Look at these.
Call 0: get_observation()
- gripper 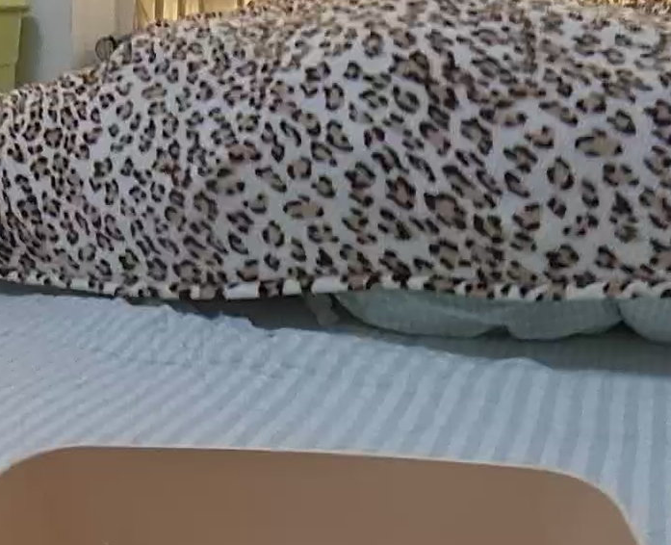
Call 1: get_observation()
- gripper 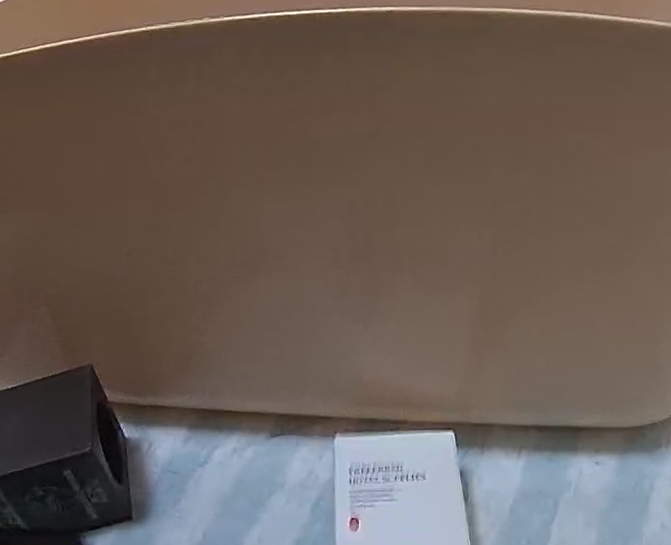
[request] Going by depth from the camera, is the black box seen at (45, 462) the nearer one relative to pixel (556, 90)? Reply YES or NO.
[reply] NO
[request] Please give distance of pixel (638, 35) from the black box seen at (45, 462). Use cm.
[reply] About 16.5 cm
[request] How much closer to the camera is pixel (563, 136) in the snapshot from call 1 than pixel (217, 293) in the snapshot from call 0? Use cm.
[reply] 66.3 cm
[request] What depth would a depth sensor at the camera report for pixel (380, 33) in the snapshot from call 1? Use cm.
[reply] About 13.0 cm
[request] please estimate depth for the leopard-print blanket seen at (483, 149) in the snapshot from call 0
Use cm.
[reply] About 66.8 cm
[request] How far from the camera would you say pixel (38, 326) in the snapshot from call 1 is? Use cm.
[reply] About 19.5 cm
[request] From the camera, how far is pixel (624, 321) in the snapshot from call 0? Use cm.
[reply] About 78.1 cm
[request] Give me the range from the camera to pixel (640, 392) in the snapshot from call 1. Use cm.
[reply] About 17.4 cm
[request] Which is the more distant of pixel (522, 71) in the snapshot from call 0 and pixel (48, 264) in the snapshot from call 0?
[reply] Pixel (48, 264) in the snapshot from call 0
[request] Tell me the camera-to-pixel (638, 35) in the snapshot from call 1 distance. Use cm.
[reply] About 12.2 cm
